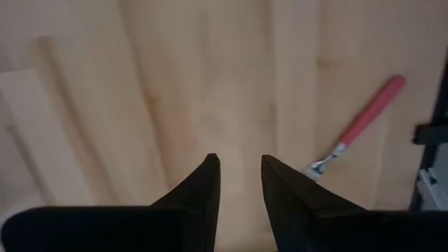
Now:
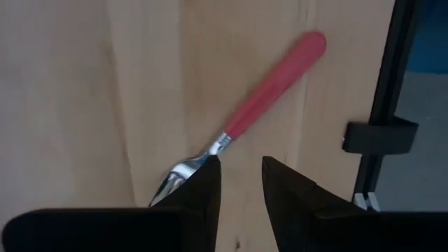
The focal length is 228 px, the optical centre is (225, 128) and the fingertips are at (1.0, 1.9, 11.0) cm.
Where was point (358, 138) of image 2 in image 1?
[424, 135]
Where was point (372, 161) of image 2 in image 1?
[433, 148]
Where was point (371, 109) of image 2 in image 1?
[430, 116]
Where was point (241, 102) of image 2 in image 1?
[349, 125]
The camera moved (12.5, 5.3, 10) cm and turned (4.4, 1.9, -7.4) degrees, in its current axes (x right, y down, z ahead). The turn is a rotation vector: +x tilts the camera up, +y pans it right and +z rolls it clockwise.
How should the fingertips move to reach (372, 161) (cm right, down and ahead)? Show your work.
Same point in image 1: (433, 148)
Lens distortion: too large to triangulate
Depth ≈ 19.8 cm
Right of the camera = (x − centre x) × depth / focal length = (372 − 225) × 19.8 / 228 = 12.8 cm
Down from the camera = (y − centre y) × depth / focal length = (161 − 128) × 19.8 / 228 = 2.9 cm
From the fingertips = (right, down, depth) − fingertips = (12.8, 2.9, 19.8) − (1.0, 1.9, 11.0) = (11.8, 1.0, 8.8) cm
Between the fingers? no
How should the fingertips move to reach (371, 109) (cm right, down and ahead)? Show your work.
Same point in image 1: (430, 116)
Lens distortion: small
Without the rotation = (430, 116) rotated by (-4.4, -1.9, 7.4) degrees = (416, 159)
Parallax in y = 159 − 109 = 50 px
Pixels from centre = 159 − 128 = 31 px
Depth = (focal length × move down − pixels from centre × move ahead) / parallax = (228 × 5.3 − 31 × 10) / 50 = (1208.4 − 310) / 50 = 898.4 / 50 = 18.0 cm
Right of the camera ≈ 11.7 cm
Down from the camera ≈ -1.5 cm
From the fingertips = (right, down, depth) − fingertips = (11.7, -1.5, 18.0) − (1.0, 1.9, 11.0) = (10.7, -3.4, 7.0) cm
Between the fingers? no
